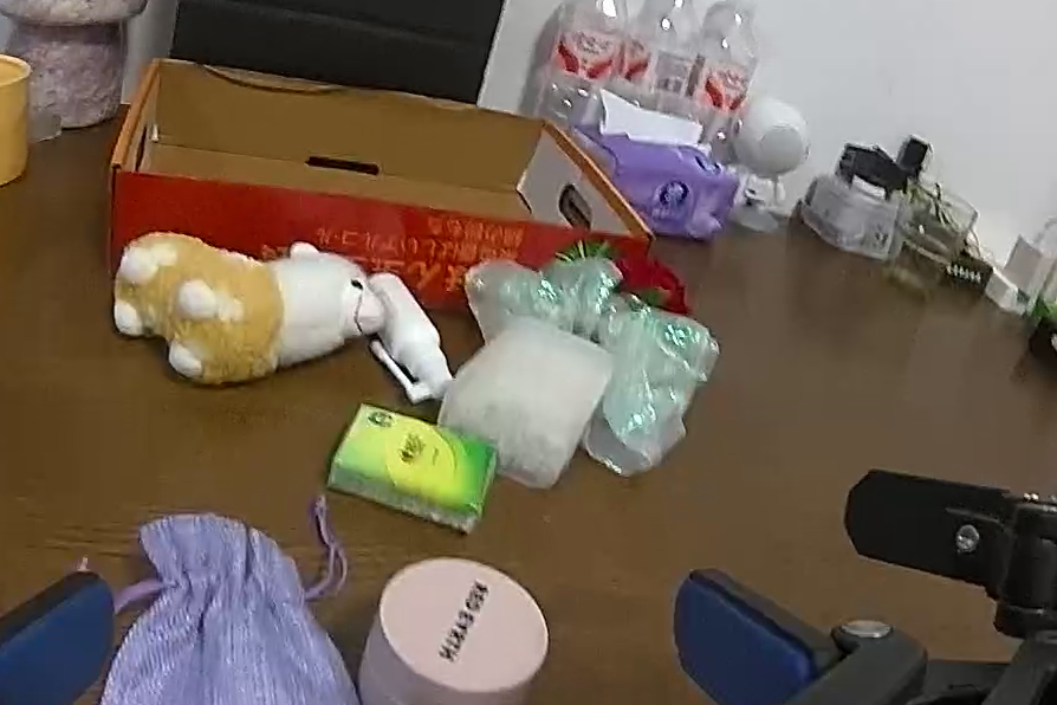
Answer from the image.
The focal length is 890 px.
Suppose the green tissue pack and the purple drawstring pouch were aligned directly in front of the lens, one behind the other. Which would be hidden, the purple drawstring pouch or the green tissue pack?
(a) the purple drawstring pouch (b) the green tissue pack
(b)
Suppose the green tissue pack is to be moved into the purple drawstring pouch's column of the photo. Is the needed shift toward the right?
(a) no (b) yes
(a)
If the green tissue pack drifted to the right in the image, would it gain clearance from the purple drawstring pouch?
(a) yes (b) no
(a)
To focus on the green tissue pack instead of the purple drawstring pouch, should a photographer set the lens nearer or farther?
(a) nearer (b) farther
(b)
